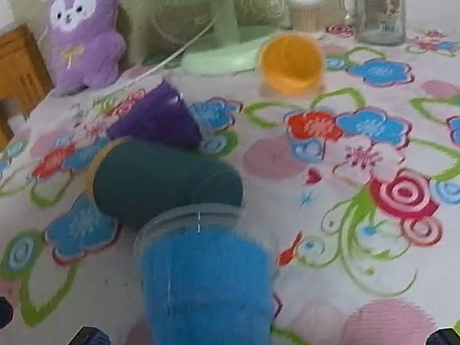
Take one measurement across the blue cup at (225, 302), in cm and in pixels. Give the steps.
Actual span ~ 5.9 cm
Opposite edges: (146, 315), (272, 296)
Span in the image = sqrt((272 - 146)**2 + (315 - 296)**2) = 127 px
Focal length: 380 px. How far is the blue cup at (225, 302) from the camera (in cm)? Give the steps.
Distance = focal length * actual span / span in the image = 380 * 5.9 / 127 = 17.7 cm
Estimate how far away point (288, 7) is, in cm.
52.9
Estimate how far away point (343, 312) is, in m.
0.21
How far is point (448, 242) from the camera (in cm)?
23.2
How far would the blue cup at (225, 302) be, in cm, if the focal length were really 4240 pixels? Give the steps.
Distance = focal length * actual span / span in the image = 4240 * 5.9 / 127 = 197.0 cm
